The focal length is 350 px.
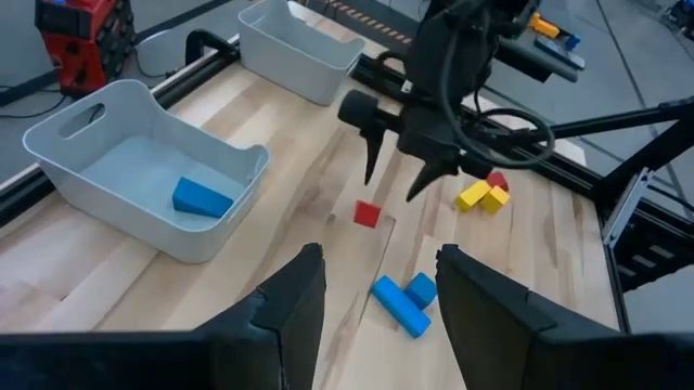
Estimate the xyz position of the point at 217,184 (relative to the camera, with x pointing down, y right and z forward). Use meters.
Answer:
(-0.017, -0.166, 0.438)

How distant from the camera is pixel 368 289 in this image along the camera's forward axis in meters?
0.419

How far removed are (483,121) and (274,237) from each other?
496mm

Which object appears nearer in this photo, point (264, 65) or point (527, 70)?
point (264, 65)

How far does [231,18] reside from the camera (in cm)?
225.3

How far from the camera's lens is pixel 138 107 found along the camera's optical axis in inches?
16.27

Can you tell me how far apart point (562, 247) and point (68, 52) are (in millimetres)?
1708

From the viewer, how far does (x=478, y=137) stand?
2.225 feet

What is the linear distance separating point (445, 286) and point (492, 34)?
0.970 ft

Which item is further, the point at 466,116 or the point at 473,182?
the point at 466,116

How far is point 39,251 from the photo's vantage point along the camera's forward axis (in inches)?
13.09

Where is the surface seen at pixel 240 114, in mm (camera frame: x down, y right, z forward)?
(-127, -166, 531)

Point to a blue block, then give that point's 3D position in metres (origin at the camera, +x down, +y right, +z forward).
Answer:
(201, 197), at (-0.001, -0.169, 0.399)

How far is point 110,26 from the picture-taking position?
1411 mm

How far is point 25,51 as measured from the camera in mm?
1569

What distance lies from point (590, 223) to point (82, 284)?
0.762 meters

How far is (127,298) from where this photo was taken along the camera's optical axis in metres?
0.332

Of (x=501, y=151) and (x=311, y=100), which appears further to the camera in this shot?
(x=501, y=151)
